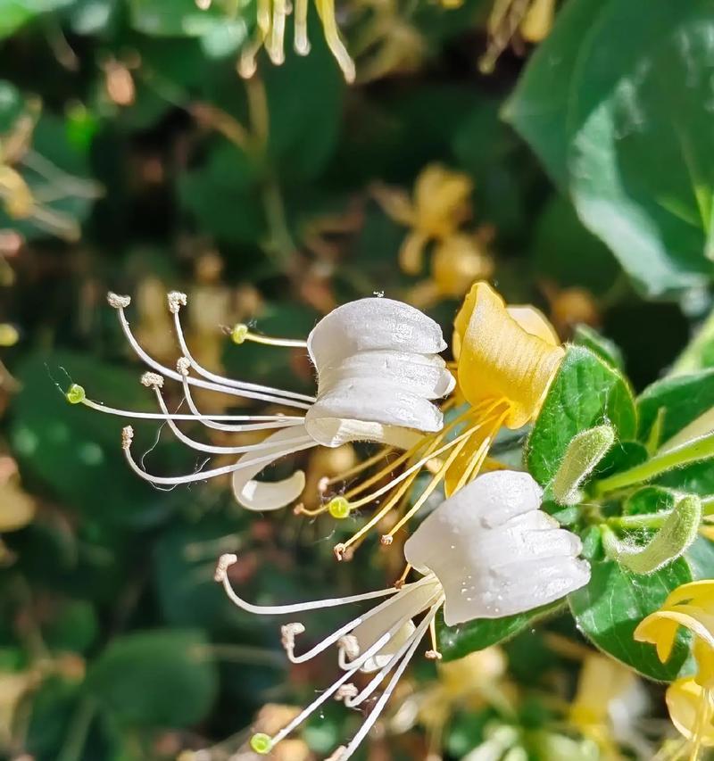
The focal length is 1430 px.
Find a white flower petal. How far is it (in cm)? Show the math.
Location: (497, 550)
Endpoints: (410, 538), (588, 565)
Apparent size = √((588 - 410)² + (565 - 538)²) = 180 px
Actual size ≈ 1.5 cm
Depth = focal length × actual size / apparent size = 1430 × 1.5 / 180 = 11.9 cm
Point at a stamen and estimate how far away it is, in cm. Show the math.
Location: (191, 379)
Endpoints: (107, 299), (309, 408)
Apparent size = √((309 - 107)² + (408 - 299)²) = 230 px
Actual size ≈ 2.3 cm
Depth = focal length × actual size / apparent size = 1430 × 2.3 / 230 = 14.3 cm
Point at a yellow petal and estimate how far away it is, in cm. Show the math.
Location: (502, 357)
Endpoints: (468, 294), (535, 416)
Apparent size = √((535 - 468)² + (416 - 294)²) = 139 px
Actual size ≈ 1.2 cm
Depth = focal length × actual size / apparent size = 1430 × 1.2 / 139 = 12.3 cm
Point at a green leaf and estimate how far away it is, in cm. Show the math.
Location: (577, 410)
Endpoints: (529, 471), (613, 368)
Apparent size = √((613 - 529)² + (471 - 368)²) = 133 px
Actual size ≈ 1.2 cm
Depth = focal length × actual size / apparent size = 1430 × 1.2 / 133 = 12.9 cm
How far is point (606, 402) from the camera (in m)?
0.136
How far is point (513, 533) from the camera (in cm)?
11.9
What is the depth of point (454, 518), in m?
0.117
